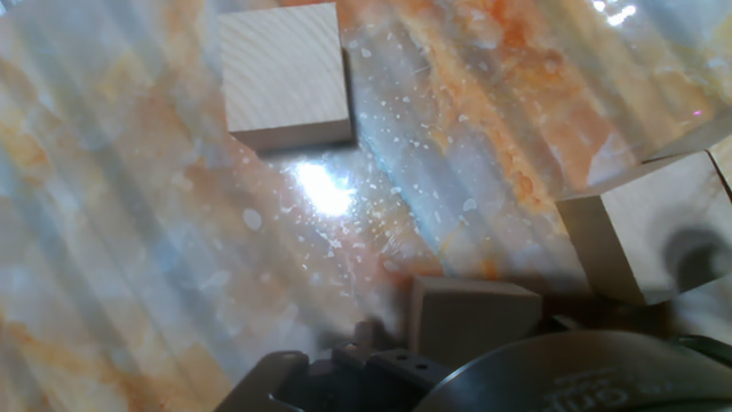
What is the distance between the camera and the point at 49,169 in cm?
25.7
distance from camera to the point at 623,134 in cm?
25.9
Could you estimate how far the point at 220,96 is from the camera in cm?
25.9
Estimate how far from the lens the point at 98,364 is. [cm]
25.3
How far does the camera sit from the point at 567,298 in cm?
25.5
